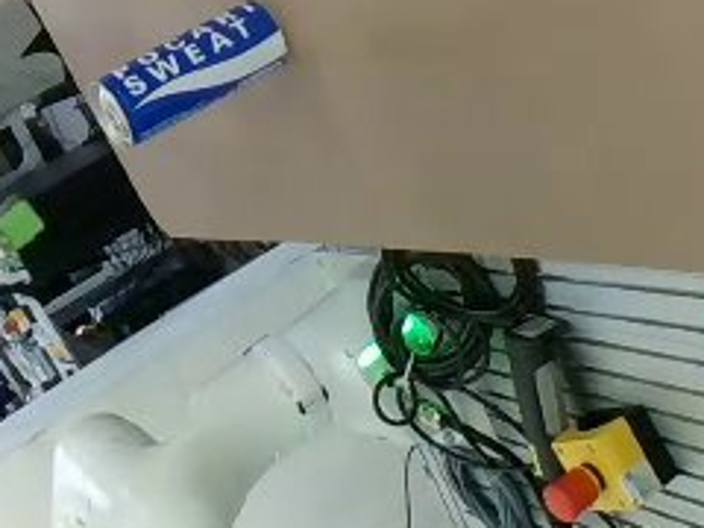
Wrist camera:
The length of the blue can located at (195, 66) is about 136 mm.
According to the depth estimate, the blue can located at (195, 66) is 682 mm from the camera.
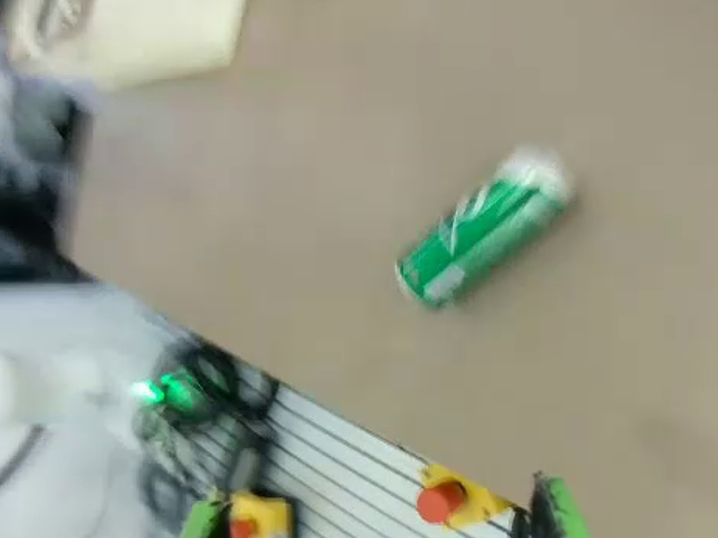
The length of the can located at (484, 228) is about 149 mm.
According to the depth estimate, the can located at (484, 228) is 368 mm from the camera.
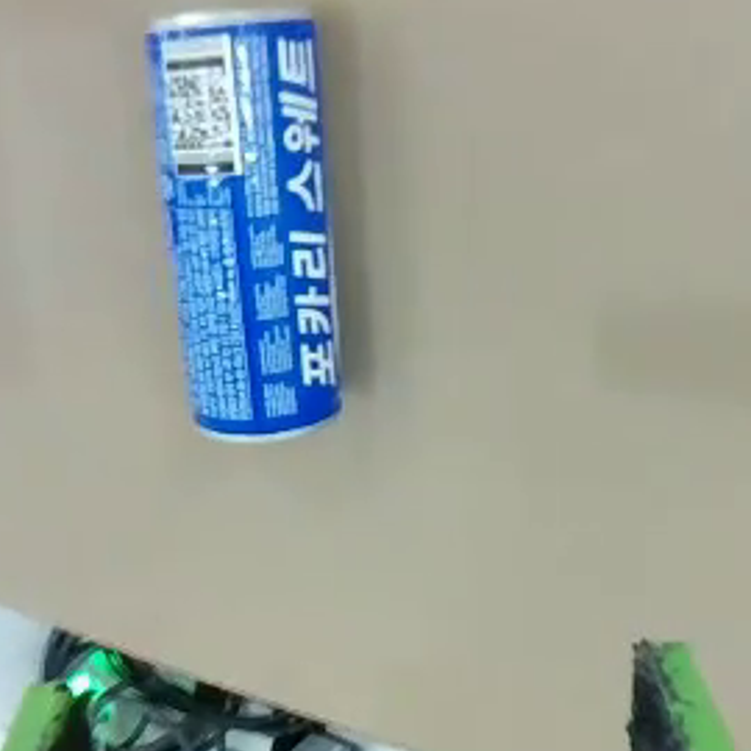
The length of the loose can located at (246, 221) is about 138 mm.
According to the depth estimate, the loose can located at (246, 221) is 304 mm from the camera.
